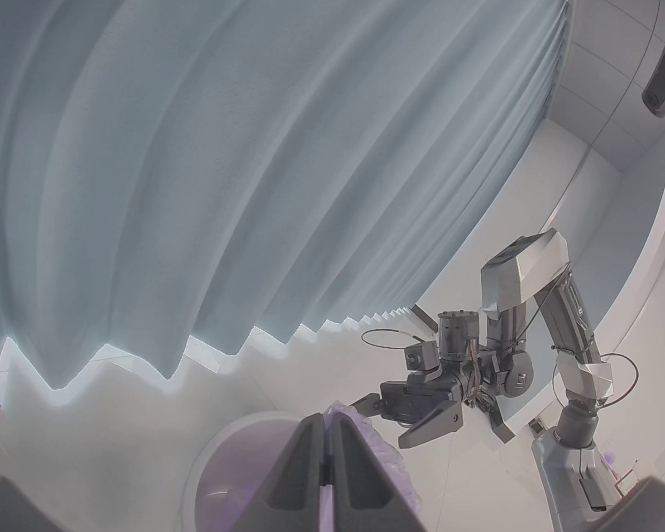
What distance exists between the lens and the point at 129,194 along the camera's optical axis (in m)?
0.237

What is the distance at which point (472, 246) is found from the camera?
209.1cm

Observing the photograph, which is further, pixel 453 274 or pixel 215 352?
pixel 453 274

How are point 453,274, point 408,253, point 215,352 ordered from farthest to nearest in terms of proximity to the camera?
point 453,274, point 408,253, point 215,352

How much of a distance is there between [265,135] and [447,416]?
0.367 meters

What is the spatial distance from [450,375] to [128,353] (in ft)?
1.691

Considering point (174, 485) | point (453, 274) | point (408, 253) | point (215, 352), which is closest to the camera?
point (174, 485)

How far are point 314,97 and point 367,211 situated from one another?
0.294m

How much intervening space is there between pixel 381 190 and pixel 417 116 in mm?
214

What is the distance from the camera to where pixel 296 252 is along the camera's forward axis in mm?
449

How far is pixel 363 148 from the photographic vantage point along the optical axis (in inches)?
15.70

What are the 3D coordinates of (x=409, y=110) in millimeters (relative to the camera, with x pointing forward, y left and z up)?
(518, -191, 388)

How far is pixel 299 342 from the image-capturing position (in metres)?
0.804

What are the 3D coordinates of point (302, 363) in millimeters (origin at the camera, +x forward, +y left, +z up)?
(719, 98, -317)

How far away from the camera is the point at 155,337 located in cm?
31.0

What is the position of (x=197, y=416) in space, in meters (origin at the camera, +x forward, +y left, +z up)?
(0.367, 0.273, -0.297)

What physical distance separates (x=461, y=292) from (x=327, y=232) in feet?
6.660

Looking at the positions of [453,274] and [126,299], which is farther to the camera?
[453,274]

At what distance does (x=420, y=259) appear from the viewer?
1.303 metres

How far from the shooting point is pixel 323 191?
16.31 inches

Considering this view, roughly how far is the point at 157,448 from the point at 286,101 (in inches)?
21.95

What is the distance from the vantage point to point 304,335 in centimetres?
87.0

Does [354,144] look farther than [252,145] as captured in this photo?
Yes
